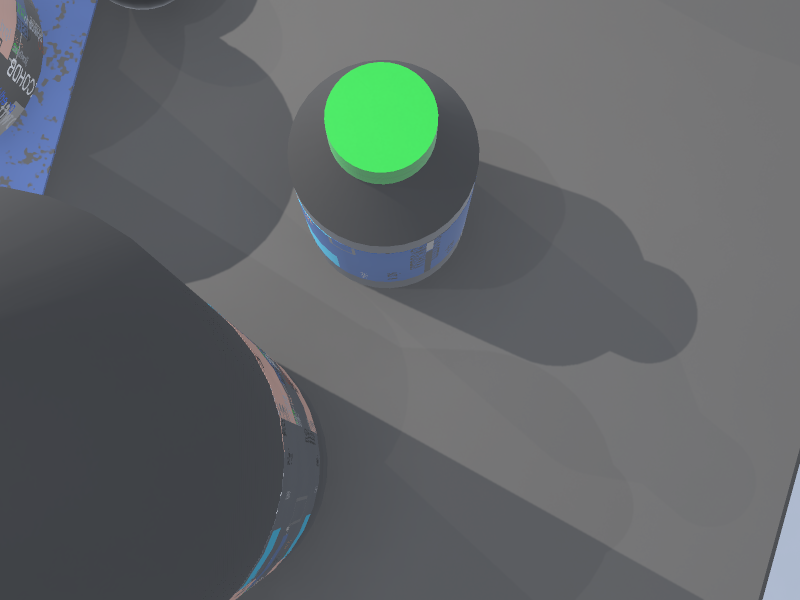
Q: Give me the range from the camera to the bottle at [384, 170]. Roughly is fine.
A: 32 centimetres, roughly.
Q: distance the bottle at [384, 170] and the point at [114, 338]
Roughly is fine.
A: About 15 centimetres.
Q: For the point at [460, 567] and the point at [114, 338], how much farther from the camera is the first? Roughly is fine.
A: By about 24 centimetres.
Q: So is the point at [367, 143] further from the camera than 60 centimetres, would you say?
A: no
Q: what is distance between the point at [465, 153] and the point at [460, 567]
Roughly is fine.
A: Around 15 centimetres.
